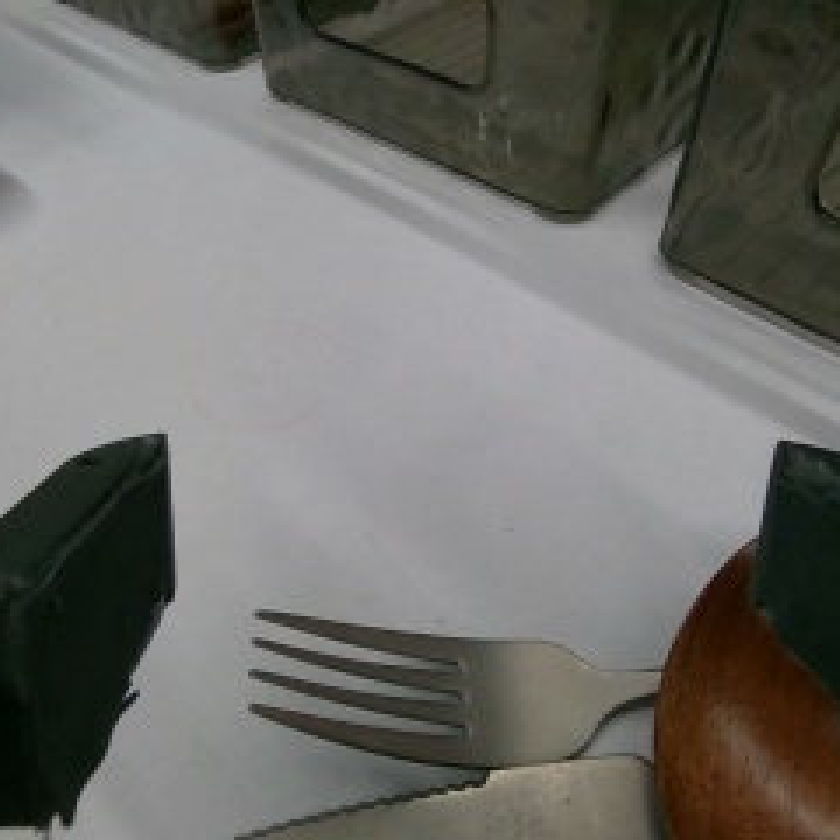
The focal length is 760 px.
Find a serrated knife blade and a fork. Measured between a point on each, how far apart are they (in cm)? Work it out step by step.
Serrated knife blade: at (586, 796), depth ≈ 12.3 cm
Fork: at (516, 698), depth ≈ 13.5 cm
Offset across the image ≈ 1.5 cm
Depth offset = 13.5 - 12.3 = 1.2 cm
Total distance = √(offset across the image² + depth offset²) = √(1.5² + 1.2²) = 1.9 cm
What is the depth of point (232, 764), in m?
0.13
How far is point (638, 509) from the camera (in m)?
0.16
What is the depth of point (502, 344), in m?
0.20
